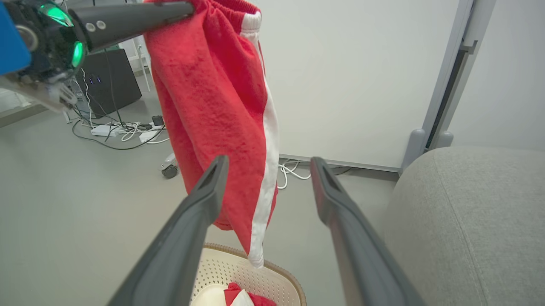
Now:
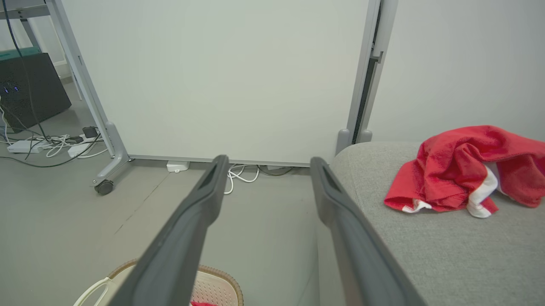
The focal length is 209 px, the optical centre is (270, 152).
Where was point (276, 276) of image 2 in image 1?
[332, 281]
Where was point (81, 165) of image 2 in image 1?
[149, 150]
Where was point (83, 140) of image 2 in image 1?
[152, 127]
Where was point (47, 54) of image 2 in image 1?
[123, 50]
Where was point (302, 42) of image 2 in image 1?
[379, 30]
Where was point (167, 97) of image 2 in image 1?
hidden
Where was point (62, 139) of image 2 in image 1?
[135, 126]
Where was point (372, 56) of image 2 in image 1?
[462, 46]
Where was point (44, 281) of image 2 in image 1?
[117, 251]
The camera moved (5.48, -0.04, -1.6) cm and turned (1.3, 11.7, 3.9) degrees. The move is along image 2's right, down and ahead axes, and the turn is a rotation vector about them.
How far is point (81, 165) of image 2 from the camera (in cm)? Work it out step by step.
In image 1: (149, 150)
Lens distortion: too large to triangulate
Depth by eye ~ 99.2 cm
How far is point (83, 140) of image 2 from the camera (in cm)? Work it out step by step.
In image 1: (152, 127)
Lens distortion: too large to triangulate
Depth by eye ~ 117.6 cm
